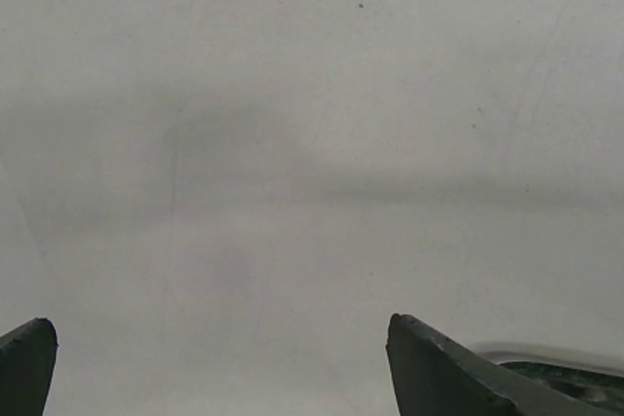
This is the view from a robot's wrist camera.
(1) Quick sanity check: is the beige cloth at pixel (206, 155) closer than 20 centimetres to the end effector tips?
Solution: Yes
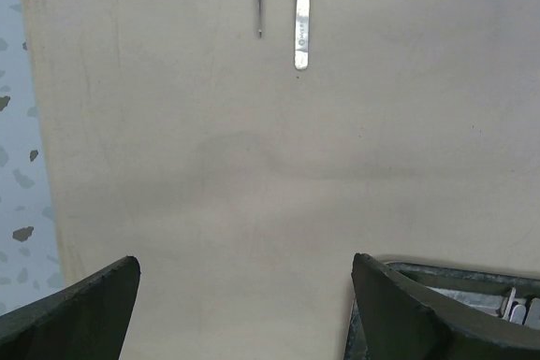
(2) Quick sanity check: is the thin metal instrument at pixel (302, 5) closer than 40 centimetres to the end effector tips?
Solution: Yes
